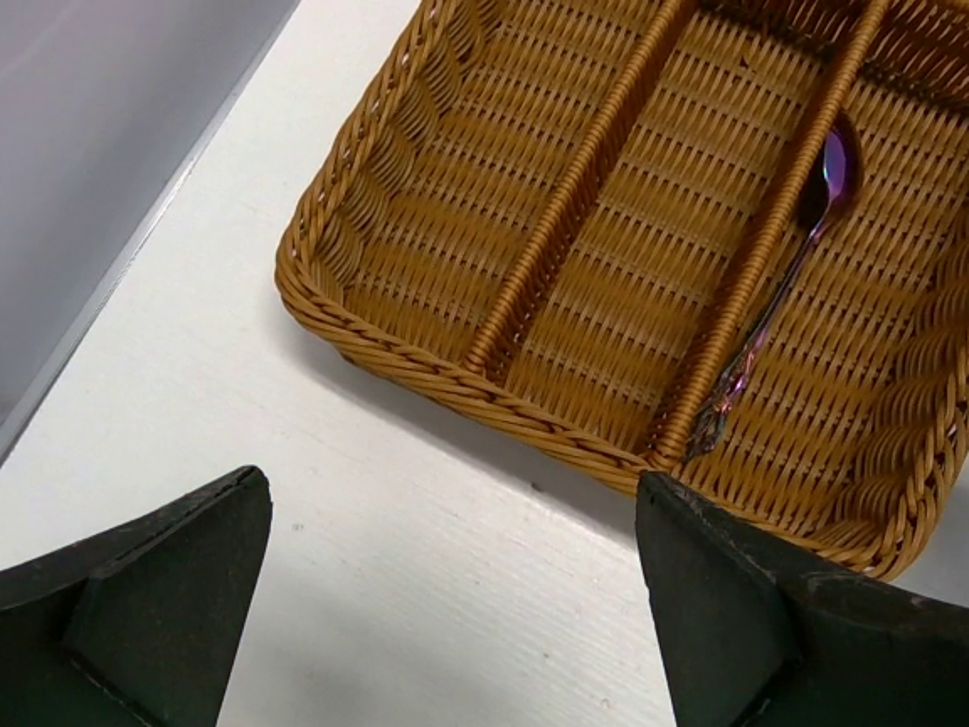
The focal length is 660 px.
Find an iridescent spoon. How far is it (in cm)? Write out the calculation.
Pixel: (831, 185)
Edges: (698, 455), (856, 139)
Size in pixels = sqrt((856 - 698)^2 + (455 - 139)^2) = 353 px
Real size: about 17.8 cm
Distance = focal length * real size / size in pixels = 660 * 17.8 / 353 = 33.3 cm
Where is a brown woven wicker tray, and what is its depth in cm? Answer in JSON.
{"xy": [540, 234], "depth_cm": 28.3}
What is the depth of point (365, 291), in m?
0.34
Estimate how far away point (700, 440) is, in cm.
31.1
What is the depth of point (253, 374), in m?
0.34
